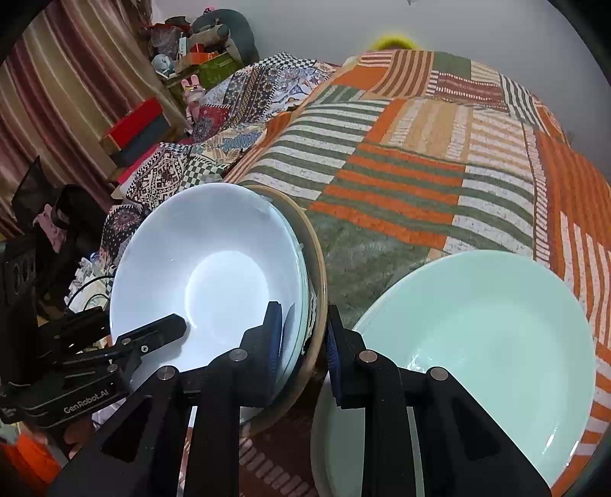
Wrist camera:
the tan-rimmed dish at 317,283 further from lens than pixel 196,255
Format: JSON
Answer:
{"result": false}
Tell me the distance from the viewpoint to the mint plate at 477,363. Report lengths in cm. Format: JSON
Answer:
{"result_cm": 9.2}
Which one is less deep in the scene, pixel 301,296 or pixel 249,99? Format: JSON
Answer:
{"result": "pixel 301,296"}
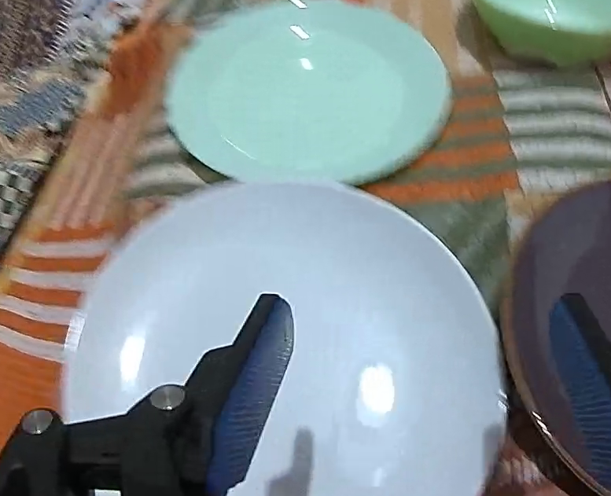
the pale green round plate at 309,90 further from lens than pixel 56,394
Format: JSON
Answer:
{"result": true}
Tell me the distance from the viewpoint to the round white plate at 357,311. Report lengths in cm. Format: JSON
Answer:
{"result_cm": 22.2}
Which one is less deep in the scene, pixel 57,324 or pixel 69,177? Format: JSON
Answer:
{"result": "pixel 57,324"}
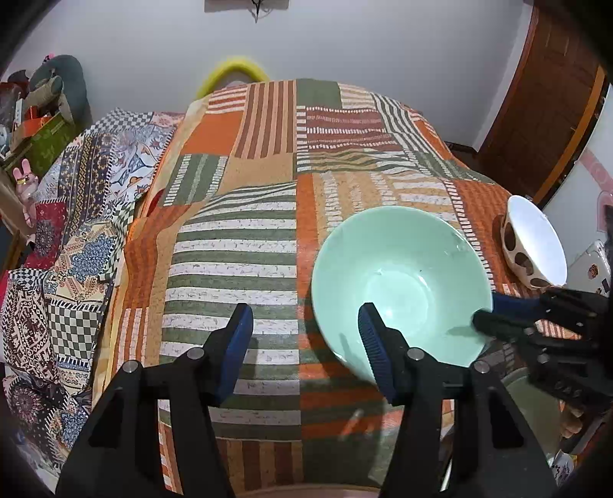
pixel 392,165 further from lens than the striped patchwork cover at 245,238
Format: JSON
Answer:
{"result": true}
Tell me the distance from the viewpoint to pixel 302,393. Report lengths in cm. Format: JSON
Answer:
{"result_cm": 14.9}
Which one is less deep in the scene, pixel 472,275 or pixel 129,143? Format: JSON
Answer:
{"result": "pixel 472,275"}
